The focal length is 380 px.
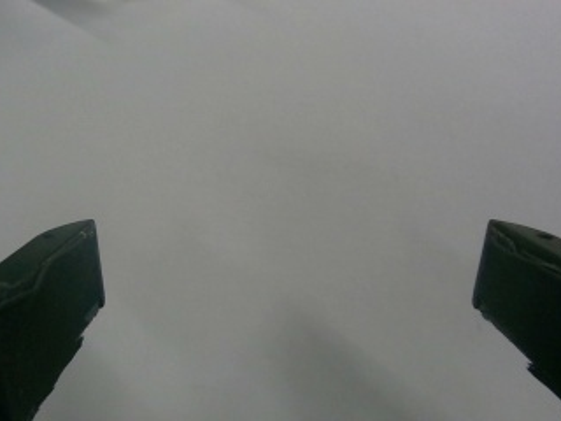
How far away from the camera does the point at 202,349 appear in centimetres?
15.0

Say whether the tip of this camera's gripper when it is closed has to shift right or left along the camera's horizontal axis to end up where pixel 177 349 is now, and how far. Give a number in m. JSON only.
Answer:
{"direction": "left", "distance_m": 0.042}

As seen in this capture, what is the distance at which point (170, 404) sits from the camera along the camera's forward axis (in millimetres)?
139

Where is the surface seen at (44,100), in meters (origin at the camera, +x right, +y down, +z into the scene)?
(-0.146, -0.068, 0.225)

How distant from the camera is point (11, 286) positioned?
0.189ft

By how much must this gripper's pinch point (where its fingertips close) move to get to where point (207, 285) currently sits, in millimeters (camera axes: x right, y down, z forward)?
(-33, 26, 52)

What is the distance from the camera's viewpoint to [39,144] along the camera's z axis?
8.13 inches

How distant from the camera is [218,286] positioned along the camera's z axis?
0.541 feet

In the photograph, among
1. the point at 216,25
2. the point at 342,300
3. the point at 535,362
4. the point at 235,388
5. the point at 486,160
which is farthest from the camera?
the point at 216,25

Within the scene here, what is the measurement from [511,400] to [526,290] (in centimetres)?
9.5

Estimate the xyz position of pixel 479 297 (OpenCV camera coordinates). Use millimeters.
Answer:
(45, 20, 89)

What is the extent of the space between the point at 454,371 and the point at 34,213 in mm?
201

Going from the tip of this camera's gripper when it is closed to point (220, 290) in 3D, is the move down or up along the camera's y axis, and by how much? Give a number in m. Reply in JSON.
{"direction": "down", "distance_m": 0.028}

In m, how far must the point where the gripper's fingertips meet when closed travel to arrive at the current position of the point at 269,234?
0.068

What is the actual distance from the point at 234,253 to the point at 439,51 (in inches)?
7.70

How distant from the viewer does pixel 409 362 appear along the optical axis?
151mm

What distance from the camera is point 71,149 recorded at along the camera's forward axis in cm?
20.5

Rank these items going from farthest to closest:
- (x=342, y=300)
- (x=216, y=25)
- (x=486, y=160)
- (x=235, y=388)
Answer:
(x=216, y=25)
(x=486, y=160)
(x=342, y=300)
(x=235, y=388)

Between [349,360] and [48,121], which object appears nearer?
[349,360]

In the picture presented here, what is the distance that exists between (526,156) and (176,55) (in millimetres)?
218

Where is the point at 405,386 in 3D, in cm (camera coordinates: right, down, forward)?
(4.7, 6.6, 14.6)

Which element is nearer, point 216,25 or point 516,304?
point 516,304

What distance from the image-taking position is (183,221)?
7.17 inches

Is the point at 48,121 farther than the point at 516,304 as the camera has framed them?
Yes

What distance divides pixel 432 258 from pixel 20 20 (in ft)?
1.066

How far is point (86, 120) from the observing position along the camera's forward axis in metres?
0.217
